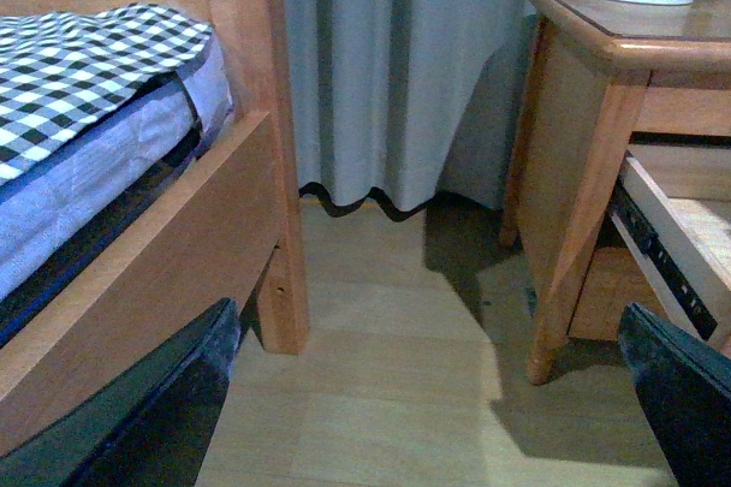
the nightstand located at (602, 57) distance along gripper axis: 37.0 centimeters
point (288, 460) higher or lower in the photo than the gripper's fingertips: lower
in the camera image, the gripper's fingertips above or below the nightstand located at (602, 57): below
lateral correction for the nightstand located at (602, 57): right
